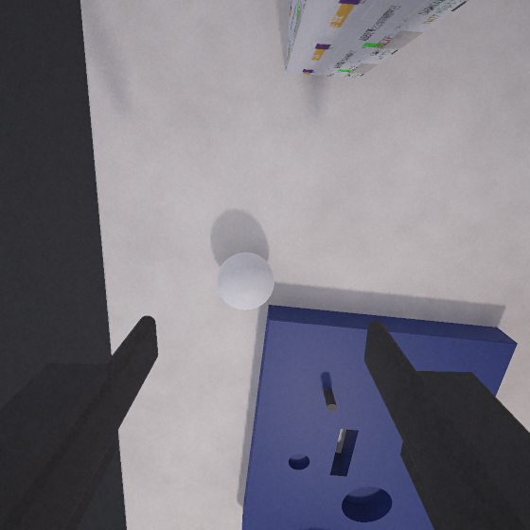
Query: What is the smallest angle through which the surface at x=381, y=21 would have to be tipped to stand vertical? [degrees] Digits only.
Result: 0
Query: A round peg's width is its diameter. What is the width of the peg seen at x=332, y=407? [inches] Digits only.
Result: 0.3
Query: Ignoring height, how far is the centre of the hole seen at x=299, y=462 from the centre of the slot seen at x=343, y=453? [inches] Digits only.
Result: 1.4
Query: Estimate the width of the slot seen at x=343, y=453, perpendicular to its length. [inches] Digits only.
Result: 0.6
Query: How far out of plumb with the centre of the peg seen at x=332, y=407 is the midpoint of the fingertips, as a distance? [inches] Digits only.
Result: 4.1
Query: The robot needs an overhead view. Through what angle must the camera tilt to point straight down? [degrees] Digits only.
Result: 19
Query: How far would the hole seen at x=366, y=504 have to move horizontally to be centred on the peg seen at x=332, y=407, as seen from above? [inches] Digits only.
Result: 5.0
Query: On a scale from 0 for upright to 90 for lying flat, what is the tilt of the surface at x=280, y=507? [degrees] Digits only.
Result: 90
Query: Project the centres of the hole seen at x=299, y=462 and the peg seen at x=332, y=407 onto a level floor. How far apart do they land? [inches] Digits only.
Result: 2.9
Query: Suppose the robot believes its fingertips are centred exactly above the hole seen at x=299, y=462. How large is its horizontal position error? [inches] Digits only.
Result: 6.5
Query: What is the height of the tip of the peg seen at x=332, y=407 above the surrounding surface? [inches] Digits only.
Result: 0.7
